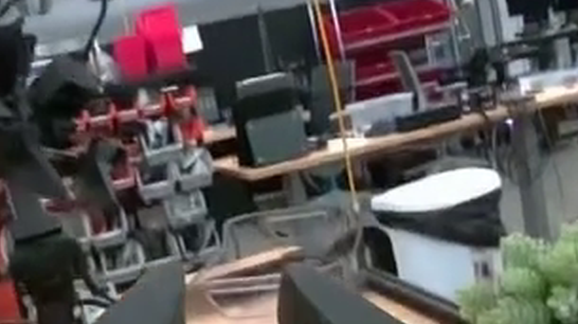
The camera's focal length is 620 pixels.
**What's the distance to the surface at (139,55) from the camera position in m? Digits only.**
2.38

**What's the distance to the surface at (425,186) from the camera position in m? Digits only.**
2.38

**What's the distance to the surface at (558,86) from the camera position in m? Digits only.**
3.08

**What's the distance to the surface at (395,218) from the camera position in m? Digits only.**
2.22

